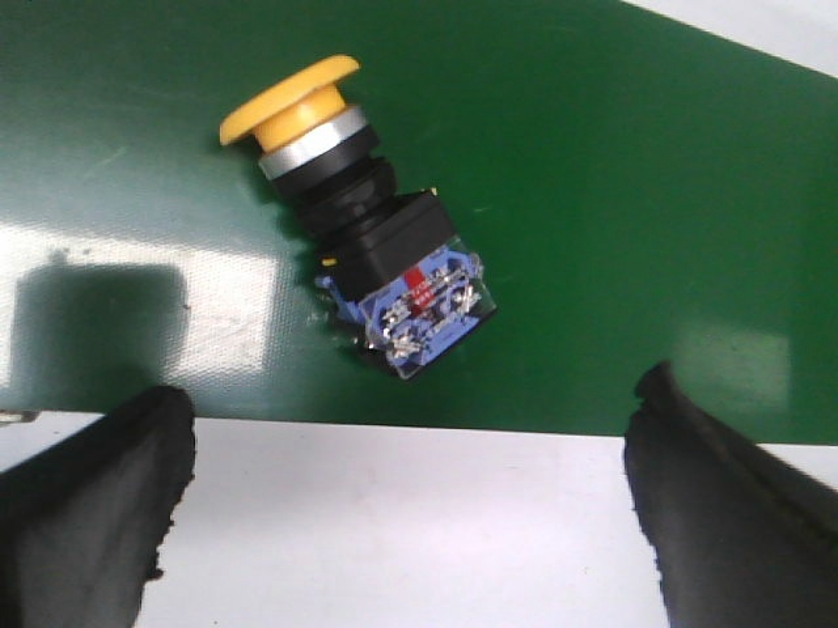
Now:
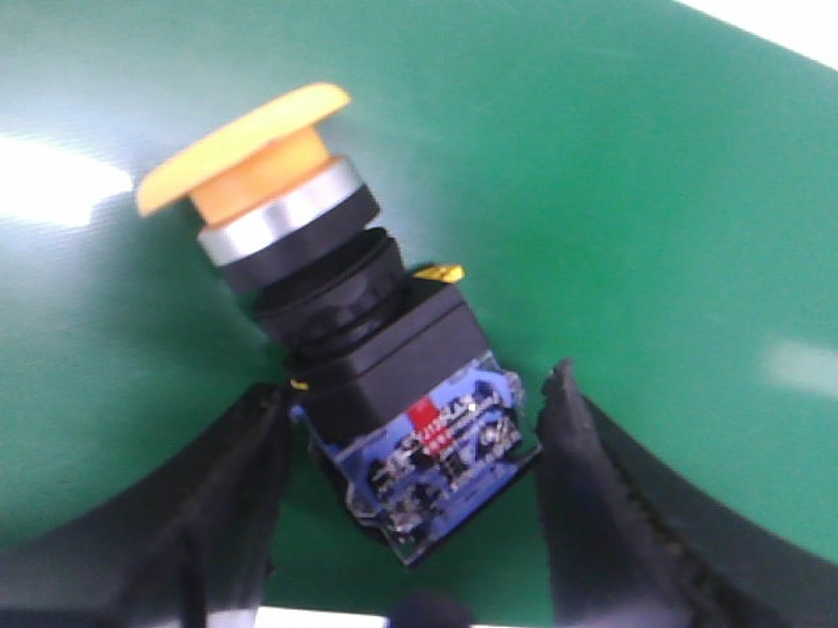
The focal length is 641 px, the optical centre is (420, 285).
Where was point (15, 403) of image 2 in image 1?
out of view
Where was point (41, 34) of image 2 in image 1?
out of view
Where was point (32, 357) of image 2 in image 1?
out of view
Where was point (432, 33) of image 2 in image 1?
out of view
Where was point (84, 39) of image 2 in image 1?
out of view
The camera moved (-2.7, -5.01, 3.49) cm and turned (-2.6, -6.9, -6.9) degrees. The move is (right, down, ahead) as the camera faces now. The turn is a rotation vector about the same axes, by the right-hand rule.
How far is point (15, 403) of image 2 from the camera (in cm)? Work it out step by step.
Same point in image 1: out of view, so can't triangulate
Estimated depth: about 12.0 cm
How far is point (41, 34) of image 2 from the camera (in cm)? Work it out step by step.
Same point in image 1: out of view, so can't triangulate
Estimated depth: about 11.5 cm
